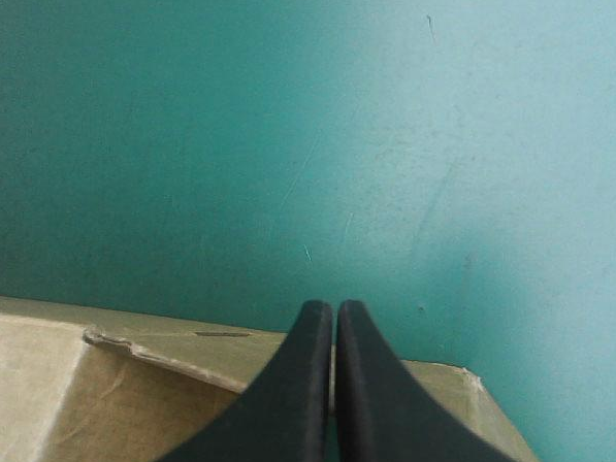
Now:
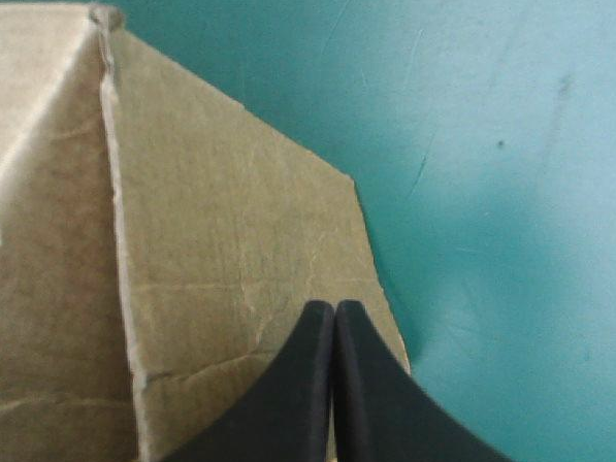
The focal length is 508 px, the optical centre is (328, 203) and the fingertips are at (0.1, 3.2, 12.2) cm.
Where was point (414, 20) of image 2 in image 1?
[346, 204]
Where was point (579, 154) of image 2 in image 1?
[483, 318]
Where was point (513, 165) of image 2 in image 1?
[432, 327]
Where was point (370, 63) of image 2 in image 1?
[312, 239]
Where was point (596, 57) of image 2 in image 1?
[490, 240]
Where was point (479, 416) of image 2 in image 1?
out of view
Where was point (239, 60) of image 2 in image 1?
[200, 233]
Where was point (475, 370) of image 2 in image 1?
out of view
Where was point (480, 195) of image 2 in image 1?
[407, 353]
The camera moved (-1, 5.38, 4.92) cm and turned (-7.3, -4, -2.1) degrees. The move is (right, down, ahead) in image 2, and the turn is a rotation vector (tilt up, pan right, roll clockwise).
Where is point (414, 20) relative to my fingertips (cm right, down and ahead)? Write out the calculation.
In image 1: (346, 204)
Lens distortion: small
Without the rotation = (346, 204) rotated by (7.3, 4, 2.1) degrees = (383, 140)
Disparity in y = 140 - 20 = 120 px
Pixels from centre = 140 - 203 = -63 px
Depth = (focal length · move down - pixels from centre · move ahead) / disparity = (508 · 5.38 - (-63) · 4.92) / 120 = (2733.04 - (-309.96)) / 120 = 3043 / 120 = 25.4 cm
Right of the camera = (x - centre x) · depth / focal length = (414 - 328) · 25.4 / 508 = 4.3 cm
Down from the camera = (y - centre y) · depth / focal length = (20 - 203) · 25.4 / 508 = -9.2 cm
Offset = (right, down, depth) - fingertips = (4.3, -9.2, 25.4) - (0.1, 3.2, 12.2) = (4.2, -12.4, 13.2) cm
Between the fingers? no
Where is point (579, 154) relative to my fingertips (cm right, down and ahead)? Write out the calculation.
In image 1: (483, 318)
Lens distortion: small
Without the rotation = (483, 318) rotated by (7.3, 4, 2.1) degrees = (516, 260)
Disparity in y = 260 - 154 = 106 px
Pixels from centre = 260 - 203 = 57 px
Depth = (focal length · move down - pixels from centre · move ahead) / disparity = (508 · 5.38 - 57 · 4.92) / 106 = (2733.04 - 280.44) / 106 = 2452.6 / 106 = 23.1 cm
Right of the camera = (x - centre x) · depth / focal length = (579 - 328) · 23.1 / 508 = 11.4 cm
Down from the camera = (y - centre y) · depth / focal length = (154 - 203) · 23.1 / 508 = -2.2 cm
Offset = (right, down, depth) - fingertips = (11.4, -2.2, 23.1) - (0.1, 3.2, 12.2) = (11.3, -5.4, 10.9) cm
Between the fingers? no
